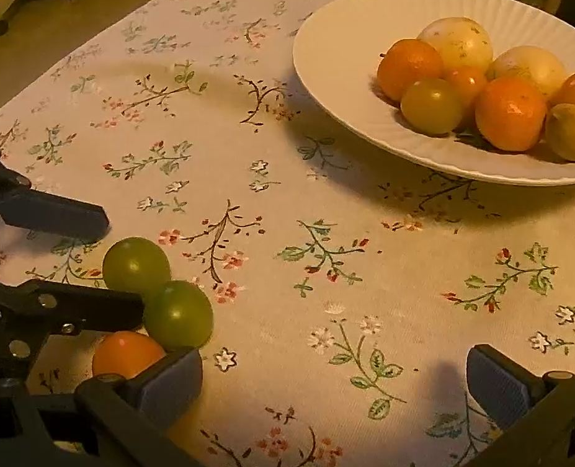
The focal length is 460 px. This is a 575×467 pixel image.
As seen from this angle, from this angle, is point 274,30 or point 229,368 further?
point 274,30

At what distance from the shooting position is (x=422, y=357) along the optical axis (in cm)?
17.0

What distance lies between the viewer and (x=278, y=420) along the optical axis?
162 millimetres

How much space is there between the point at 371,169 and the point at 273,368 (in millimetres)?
121

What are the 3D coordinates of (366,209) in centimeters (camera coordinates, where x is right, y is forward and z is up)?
(3.9, 22.4, 1.2)

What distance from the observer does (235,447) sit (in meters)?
0.156

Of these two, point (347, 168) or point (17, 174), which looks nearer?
point (17, 174)

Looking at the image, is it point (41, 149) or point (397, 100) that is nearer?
point (397, 100)

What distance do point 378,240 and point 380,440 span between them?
0.093 meters

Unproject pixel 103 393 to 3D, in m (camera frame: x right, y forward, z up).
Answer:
(-0.037, 0.083, -0.031)

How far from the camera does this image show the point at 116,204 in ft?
0.790

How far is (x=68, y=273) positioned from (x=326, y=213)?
133mm

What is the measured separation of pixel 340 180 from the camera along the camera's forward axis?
23.9 centimetres

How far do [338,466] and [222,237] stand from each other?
0.119 m

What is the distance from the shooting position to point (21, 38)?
4.279 ft

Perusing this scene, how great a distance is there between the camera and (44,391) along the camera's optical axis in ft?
0.570

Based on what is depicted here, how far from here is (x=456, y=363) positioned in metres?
0.166

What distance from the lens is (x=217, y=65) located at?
29.3 cm

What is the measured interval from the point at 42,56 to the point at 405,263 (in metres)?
1.361

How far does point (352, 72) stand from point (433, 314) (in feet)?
0.490

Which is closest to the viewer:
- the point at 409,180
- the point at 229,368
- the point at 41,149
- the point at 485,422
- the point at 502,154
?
the point at 485,422

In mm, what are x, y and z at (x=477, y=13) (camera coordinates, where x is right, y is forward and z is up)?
(136, 292, 164)

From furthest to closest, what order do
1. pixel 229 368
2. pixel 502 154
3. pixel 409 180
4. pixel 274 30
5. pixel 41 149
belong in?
1. pixel 274 30
2. pixel 41 149
3. pixel 409 180
4. pixel 502 154
5. pixel 229 368
